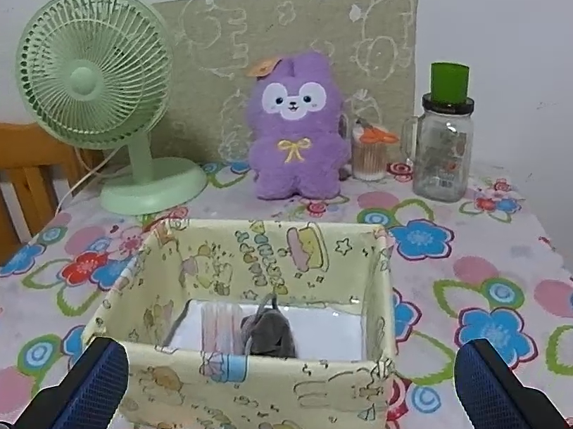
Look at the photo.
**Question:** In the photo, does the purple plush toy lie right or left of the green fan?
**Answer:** Right

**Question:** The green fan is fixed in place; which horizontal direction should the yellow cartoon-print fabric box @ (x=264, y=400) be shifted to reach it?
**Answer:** Left

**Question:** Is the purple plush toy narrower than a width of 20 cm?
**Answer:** Yes

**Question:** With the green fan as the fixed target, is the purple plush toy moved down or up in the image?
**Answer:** Up

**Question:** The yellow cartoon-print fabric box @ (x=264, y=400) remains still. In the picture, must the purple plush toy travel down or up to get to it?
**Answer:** Down

